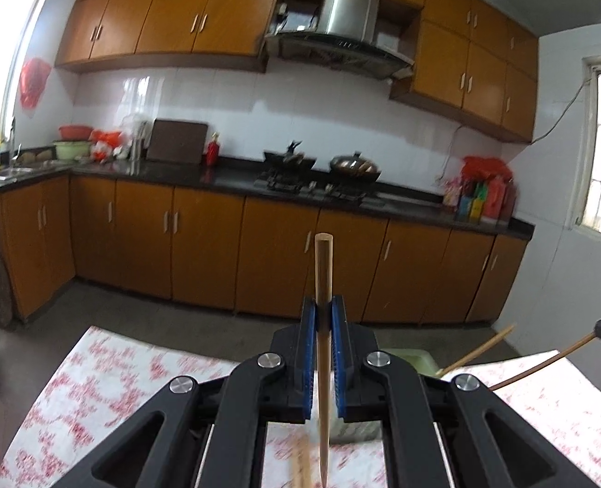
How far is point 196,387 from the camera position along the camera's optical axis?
0.069 m

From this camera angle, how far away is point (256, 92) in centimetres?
171.6

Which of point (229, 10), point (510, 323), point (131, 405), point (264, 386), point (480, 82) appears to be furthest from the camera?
point (510, 323)

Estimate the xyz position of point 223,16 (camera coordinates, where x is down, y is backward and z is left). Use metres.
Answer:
(-1.287, -1.205, 0.475)

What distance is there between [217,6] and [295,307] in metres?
1.853

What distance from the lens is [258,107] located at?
1750 mm

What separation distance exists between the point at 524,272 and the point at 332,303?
2.183 metres

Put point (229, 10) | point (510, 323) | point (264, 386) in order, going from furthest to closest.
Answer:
point (510, 323), point (229, 10), point (264, 386)

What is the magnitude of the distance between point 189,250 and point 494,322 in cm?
223.6

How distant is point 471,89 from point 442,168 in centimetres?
68.1

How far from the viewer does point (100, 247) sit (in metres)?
1.415

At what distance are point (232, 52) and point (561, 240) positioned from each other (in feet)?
7.669

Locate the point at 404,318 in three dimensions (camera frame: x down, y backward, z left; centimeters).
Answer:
(48.0, -170.0, -65.8)

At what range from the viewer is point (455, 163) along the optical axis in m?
1.936

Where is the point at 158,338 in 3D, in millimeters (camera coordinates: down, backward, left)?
(493, -1303, 744)

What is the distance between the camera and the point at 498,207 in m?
1.667

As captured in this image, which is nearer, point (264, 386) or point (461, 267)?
point (264, 386)

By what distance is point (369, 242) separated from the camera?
150.0cm

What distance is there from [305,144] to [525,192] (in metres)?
1.706

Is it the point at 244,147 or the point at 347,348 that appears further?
the point at 244,147

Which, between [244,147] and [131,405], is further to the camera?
[244,147]

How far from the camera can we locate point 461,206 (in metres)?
1.877

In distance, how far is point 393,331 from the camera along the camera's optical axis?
5.643 ft
